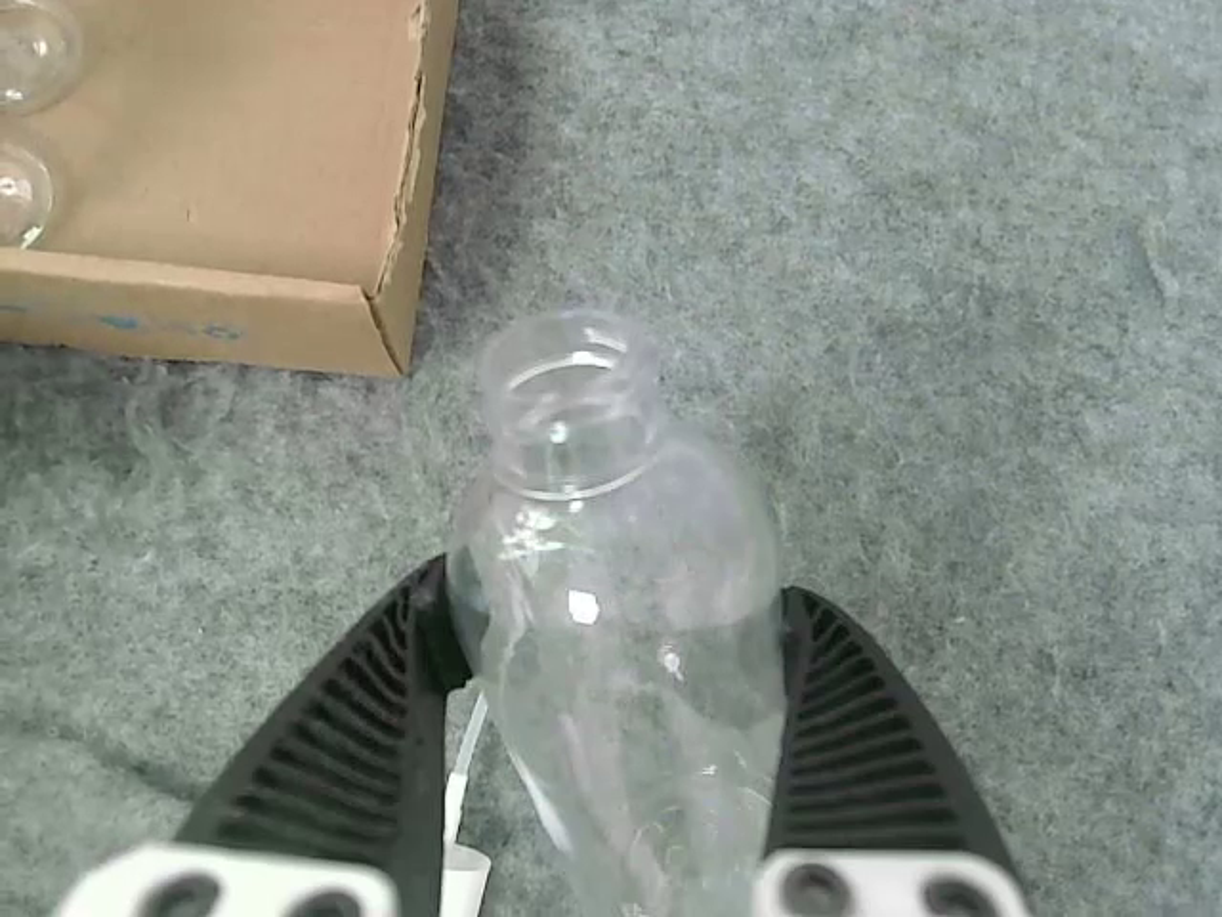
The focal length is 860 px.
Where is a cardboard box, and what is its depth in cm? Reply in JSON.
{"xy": [243, 144], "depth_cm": 24.7}
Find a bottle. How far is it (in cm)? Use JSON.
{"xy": [613, 574], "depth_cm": 12.4}
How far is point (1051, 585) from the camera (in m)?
0.237
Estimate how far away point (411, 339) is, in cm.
23.4
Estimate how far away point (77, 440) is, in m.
0.223
